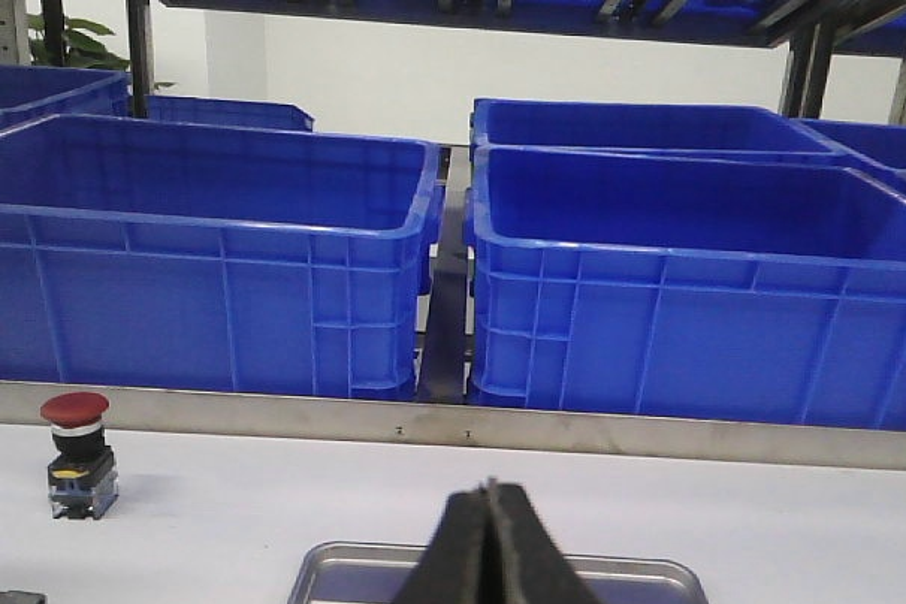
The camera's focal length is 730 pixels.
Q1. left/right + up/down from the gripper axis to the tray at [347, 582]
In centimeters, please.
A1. Left 7.7 centimeters, then down 20.9 centimeters

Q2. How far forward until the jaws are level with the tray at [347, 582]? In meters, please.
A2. Approximately 0.253 meters

